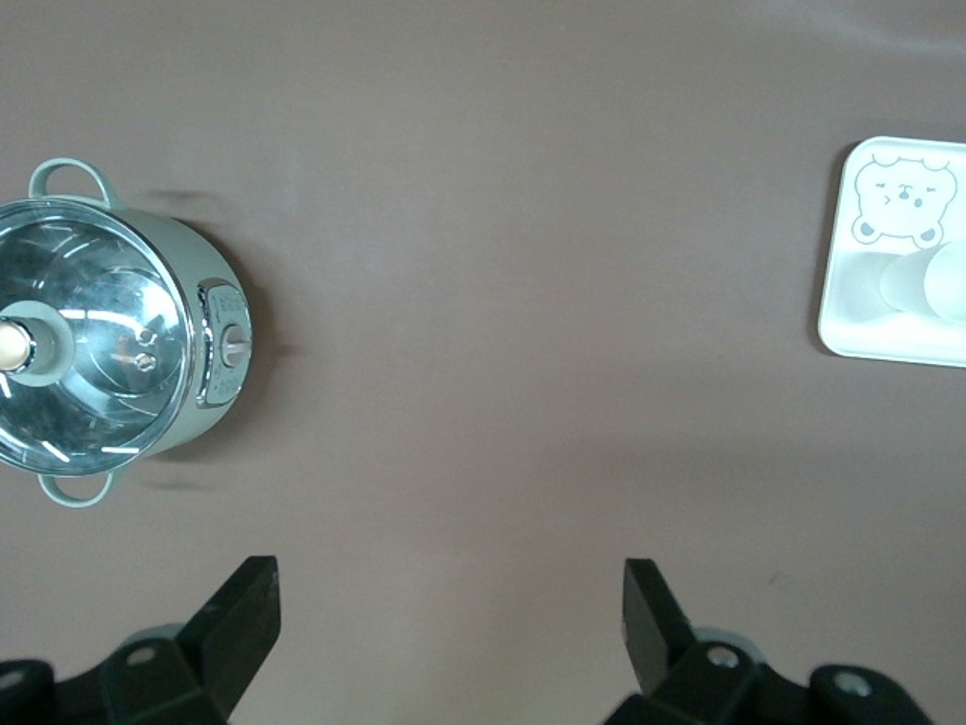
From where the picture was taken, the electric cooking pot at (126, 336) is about 56.7 centimetres away.
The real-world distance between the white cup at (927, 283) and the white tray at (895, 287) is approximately 5.0 centimetres.
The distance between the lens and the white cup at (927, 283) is 52.4 centimetres.
